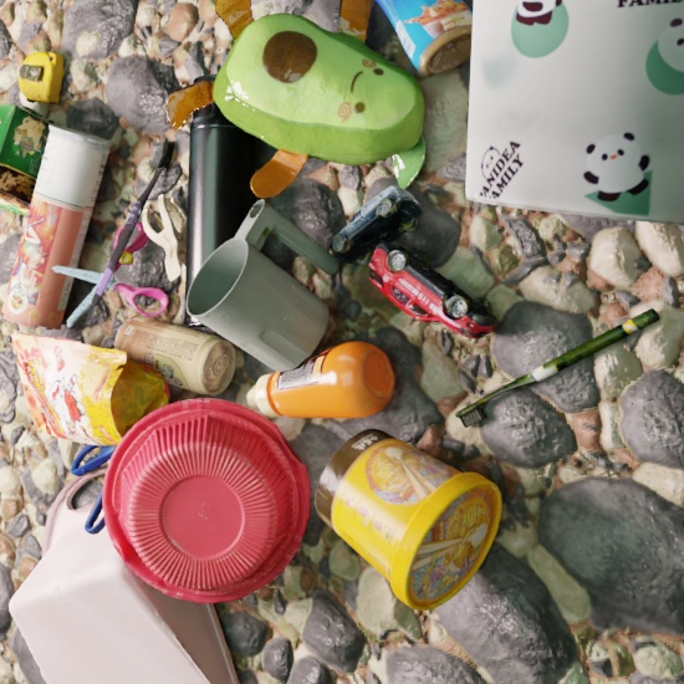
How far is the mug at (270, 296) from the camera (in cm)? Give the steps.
Edge pixels: (213, 250), (322, 340)
Real span across the line of sight ≈ 12.7 cm
Span in pixels = sqrt((322 - 213)^2 + (340 - 250)^2) = 141 px
Focal length ≈ 1140 px
Distance from the camera = focal length * real span / span in pixels = 1140 * 12.7 / 141 = 102.7 cm
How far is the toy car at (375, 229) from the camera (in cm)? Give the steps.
Edge pixels: (332, 253), (415, 197)
Real span across the line of sight ≈ 8.9 cm
Span in pixels = sqrt((415 - 332)^2 + (253 - 197)^2) = 100 px
Distance from the camera = focal length * real span / span in pixels = 1140 * 8.9 / 100 = 101.5 cm
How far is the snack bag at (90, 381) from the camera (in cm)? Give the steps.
Edge pixels: (15, 360), (169, 395)
Real span across the line of sight ≈ 16.1 cm
Span in pixels = sqrt((169 - 15)^2 + (395 - 360)^2) = 158 px
Distance from the camera = focal length * real span / span in pixels = 1140 * 16.1 / 158 = 116.2 cm
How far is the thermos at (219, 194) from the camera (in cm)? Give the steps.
Edge pixels: (195, 109), (192, 285)
Real span across the line of sight ≈ 16.9 cm
Span in pixels = sqrt((195 - 192)^2 + (285 - 109)^2) = 176 px
Distance from the camera = focal length * real span / span in pixels = 1140 * 16.9 / 176 = 109.5 cm
